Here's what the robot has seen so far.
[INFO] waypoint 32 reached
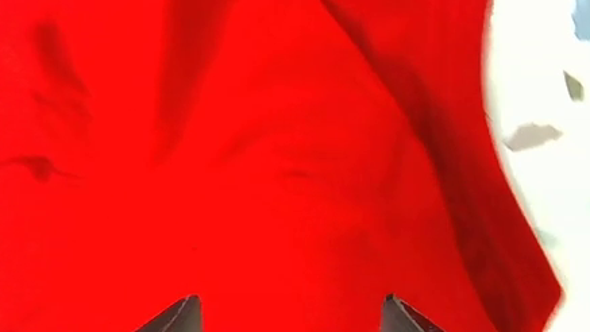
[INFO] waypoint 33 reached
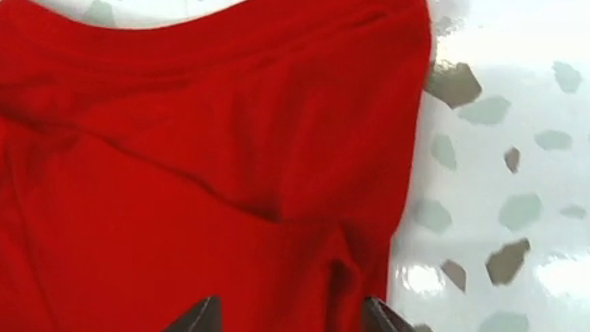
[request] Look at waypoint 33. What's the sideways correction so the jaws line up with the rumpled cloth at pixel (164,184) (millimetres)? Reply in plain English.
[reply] Best guess: 55 millimeters left.
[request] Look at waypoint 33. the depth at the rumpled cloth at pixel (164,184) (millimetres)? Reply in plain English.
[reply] Roughly 229 millimeters.
